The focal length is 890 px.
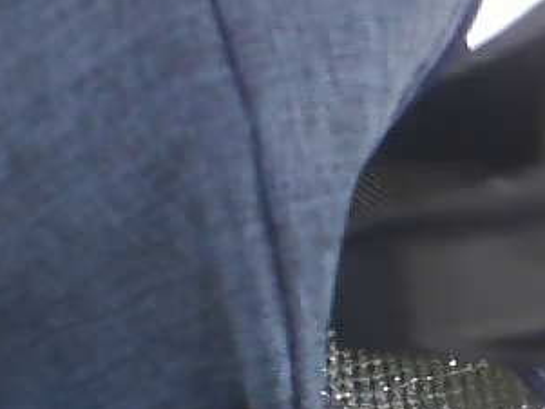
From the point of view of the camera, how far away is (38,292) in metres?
0.11

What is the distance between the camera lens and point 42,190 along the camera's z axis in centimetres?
10.5

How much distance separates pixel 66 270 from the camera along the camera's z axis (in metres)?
0.11

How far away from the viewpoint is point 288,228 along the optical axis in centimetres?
9.5

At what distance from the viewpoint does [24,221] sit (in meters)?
0.11

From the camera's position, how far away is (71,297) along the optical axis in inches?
4.27

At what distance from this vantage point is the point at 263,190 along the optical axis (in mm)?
95
